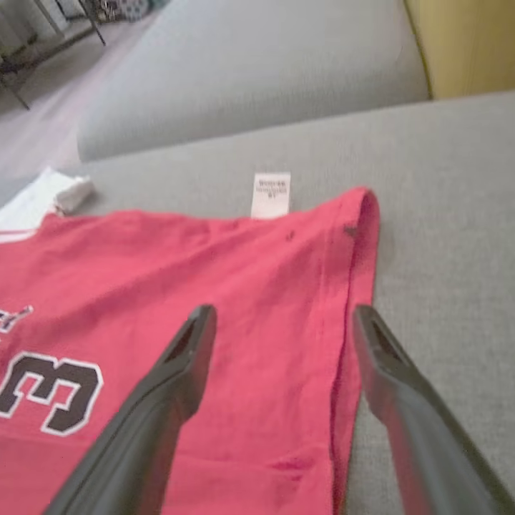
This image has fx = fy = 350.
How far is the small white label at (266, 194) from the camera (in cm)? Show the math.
True span: about 2.6 cm
Endpoints: (252, 194), (289, 195)
Span in pixels = sqrt((289 - 252)^2 + (195 - 194)^2) = 37 px
Depth = focal length * true span / span in pixels = 350 * 2.6 / 37 = 24.6 cm
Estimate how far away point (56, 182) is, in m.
0.38
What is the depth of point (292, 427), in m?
0.17
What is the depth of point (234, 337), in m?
0.20
